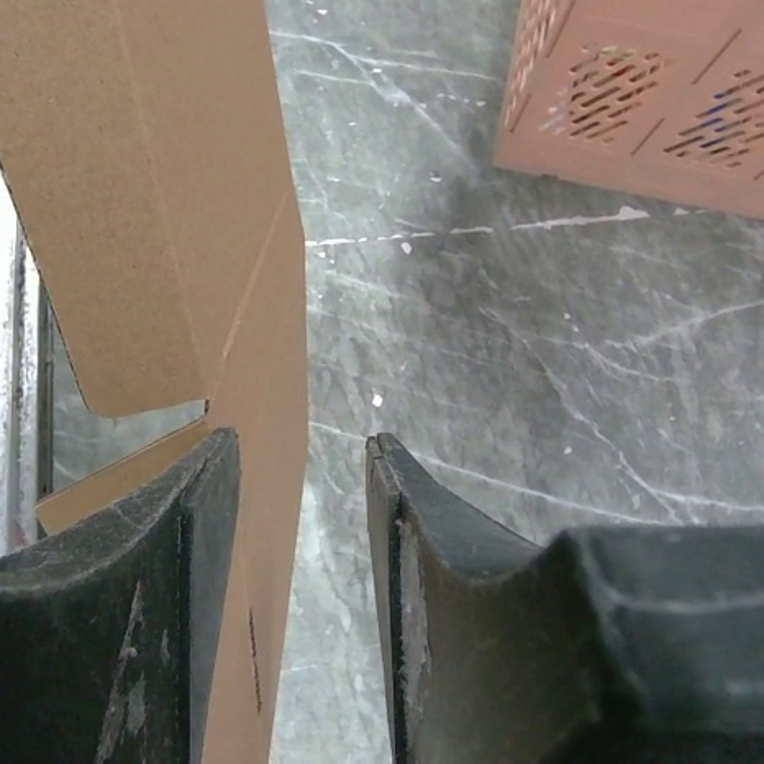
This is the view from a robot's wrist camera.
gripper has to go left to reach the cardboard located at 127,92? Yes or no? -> Yes
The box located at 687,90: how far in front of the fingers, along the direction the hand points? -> 26.1 centimeters
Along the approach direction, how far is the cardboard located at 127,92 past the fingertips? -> 2.8 centimeters
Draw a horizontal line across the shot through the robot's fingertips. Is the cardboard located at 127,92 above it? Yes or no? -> Yes
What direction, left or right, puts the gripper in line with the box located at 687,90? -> Right
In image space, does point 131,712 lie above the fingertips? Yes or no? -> No
